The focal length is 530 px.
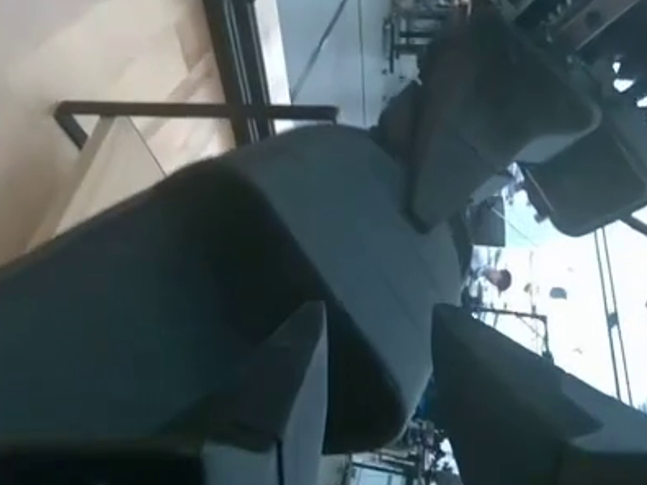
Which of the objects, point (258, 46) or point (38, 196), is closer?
point (38, 196)

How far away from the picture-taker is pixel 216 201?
0.15 m

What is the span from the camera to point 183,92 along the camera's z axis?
0.47 meters

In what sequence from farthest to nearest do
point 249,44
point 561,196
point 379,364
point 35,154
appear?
point 249,44 > point 35,154 > point 561,196 > point 379,364

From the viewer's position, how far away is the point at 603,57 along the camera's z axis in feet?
0.67

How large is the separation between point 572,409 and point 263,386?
39mm

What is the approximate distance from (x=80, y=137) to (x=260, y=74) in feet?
0.91

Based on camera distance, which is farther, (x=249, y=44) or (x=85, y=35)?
(x=249, y=44)

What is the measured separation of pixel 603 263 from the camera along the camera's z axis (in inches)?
130.75

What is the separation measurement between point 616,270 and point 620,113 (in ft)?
11.31

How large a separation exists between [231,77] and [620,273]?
328.2 centimetres

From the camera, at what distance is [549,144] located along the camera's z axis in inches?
7.99

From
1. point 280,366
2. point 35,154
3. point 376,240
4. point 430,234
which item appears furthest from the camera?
point 35,154

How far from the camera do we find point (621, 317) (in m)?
3.06

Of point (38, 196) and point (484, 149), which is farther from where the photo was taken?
point (38, 196)

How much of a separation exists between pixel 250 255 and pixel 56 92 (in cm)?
24.8

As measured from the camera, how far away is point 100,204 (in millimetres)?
314

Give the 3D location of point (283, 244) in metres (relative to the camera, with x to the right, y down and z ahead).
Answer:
(-0.011, 0.000, 0.142)

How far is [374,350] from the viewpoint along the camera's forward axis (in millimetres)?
143

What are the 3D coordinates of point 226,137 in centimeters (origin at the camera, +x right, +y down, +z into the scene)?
(-10.4, -11.1, 56.5)

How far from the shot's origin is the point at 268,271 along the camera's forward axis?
0.480 feet

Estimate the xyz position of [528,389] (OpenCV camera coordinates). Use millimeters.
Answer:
(27, 19, 69)
